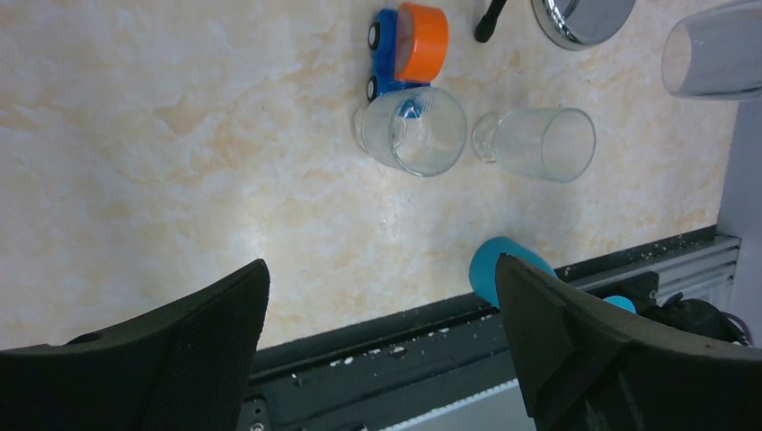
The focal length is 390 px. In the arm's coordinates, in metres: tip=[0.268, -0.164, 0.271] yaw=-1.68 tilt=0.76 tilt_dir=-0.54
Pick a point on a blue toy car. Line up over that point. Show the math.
Blue toy car: pixel (386, 49)
Where the gripper would land: (292, 189)
Error right in the image ≈ 0.084 m
Error up in the image ≈ 0.127 m
Image right, in the arm's axes = (cos(yaw), sin(yaw)) = (cos(-1.68), sin(-1.68)) = (-0.109, -0.994)
Image up, in the arm's axes = (-sin(yaw), cos(yaw)) = (0.994, -0.109)
Move = error right * image right + error up * image up = 0.084 * (-0.109, -0.994) + 0.127 * (0.994, -0.109) = (0.117, -0.097) m
Goal = tip + move = (0.268, -0.164) + (0.117, -0.097) = (0.385, -0.261) m
Length of the move = sqrt(0.117^2 + (-0.097)^2) = 0.152 m
Lined up to begin with (within 0.02 m)? 0.152 >= 0.02, so no
